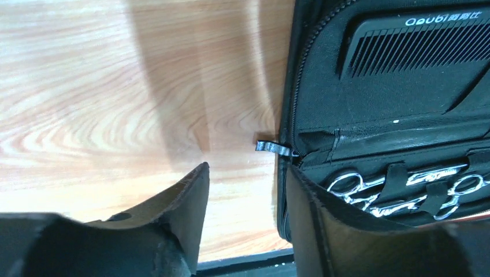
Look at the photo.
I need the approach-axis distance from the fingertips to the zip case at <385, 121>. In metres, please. 0.022 m.
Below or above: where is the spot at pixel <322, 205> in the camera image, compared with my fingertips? Below.
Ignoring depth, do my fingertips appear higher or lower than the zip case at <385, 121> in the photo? Lower.
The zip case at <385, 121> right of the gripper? Yes.
